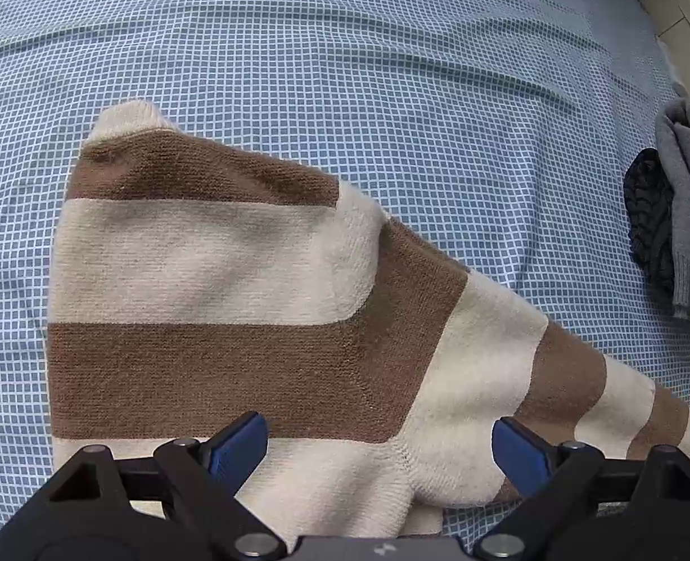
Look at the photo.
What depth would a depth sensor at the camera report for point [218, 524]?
~62 mm.
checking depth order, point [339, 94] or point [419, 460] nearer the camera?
Point [419, 460].
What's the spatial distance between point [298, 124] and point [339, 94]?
~48 mm.
